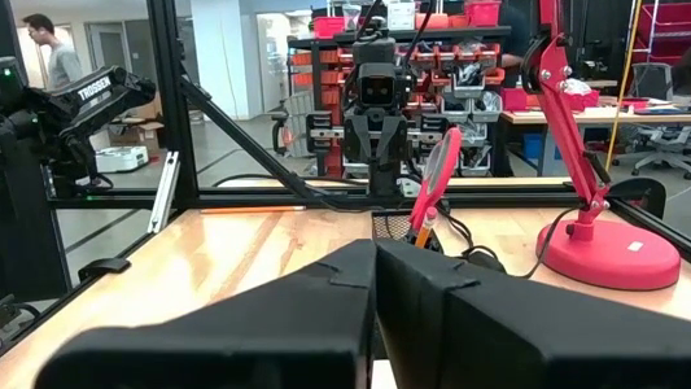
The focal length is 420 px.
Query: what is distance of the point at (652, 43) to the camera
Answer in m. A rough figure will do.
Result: 3.65 metres
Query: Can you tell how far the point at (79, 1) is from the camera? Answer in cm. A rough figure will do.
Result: 403 centimetres
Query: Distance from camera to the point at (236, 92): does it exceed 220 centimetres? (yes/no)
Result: Yes
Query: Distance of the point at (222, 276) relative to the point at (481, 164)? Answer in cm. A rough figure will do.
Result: 189 centimetres
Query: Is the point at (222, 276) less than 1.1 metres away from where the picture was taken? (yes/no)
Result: Yes
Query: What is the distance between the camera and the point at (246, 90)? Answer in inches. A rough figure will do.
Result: 177 inches
